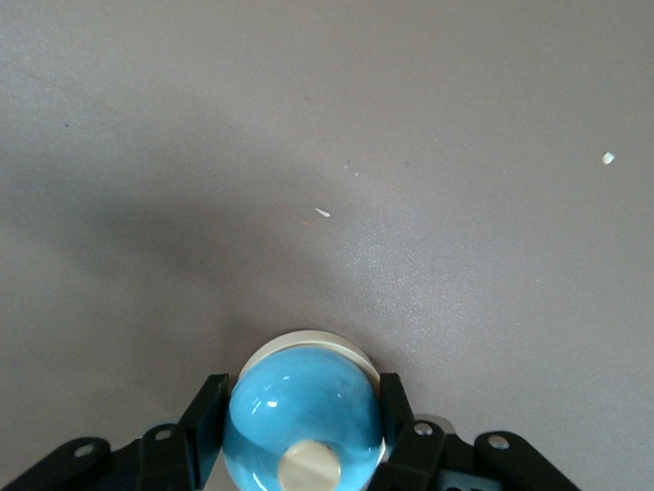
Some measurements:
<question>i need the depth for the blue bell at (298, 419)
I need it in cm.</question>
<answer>It's roughly 12.4 centimeters from the lens.</answer>
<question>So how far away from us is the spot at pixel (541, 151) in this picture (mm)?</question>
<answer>I'd estimate 168 millimeters.</answer>
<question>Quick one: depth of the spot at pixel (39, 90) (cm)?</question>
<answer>Its depth is about 14.8 centimeters.</answer>
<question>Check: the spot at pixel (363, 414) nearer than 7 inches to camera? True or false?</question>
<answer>true</answer>
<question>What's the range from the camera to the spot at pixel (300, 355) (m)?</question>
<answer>It's about 0.140 meters away.</answer>
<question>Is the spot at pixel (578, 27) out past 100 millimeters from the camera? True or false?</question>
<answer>true</answer>
